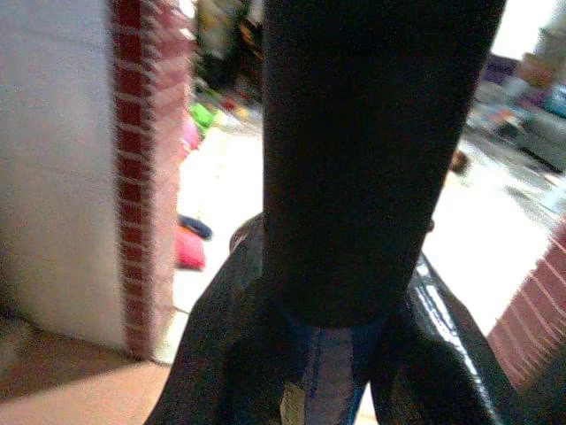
Q: Give me the range from the camera to the point at x=133, y=112. Use cm. Roughly is fine.
A: 55
Q: How long would a straight line from the point at x=133, y=112 to the point at x=398, y=324 be (cm)? Roughly is fine.
A: 58
Q: Report the depth value at the point at x=202, y=328. Use cm. Roughly is fine.
A: 6
Q: Please compute the straight-line distance between the point at x=108, y=408 and the point at x=377, y=374. Use cm. Roughly is fine.
A: 91
Q: Let me know the depth of the blue shaft located at x=323, y=397. Use cm. Roughly is fine.
A: 7
Q: Which is closest to the camera between the point at x=403, y=351 and the point at x=108, y=408?
A: point at x=403, y=351
Q: Can you tell how far the point at x=398, y=324 is from the camera (cm)? Roughly is fine.
A: 6
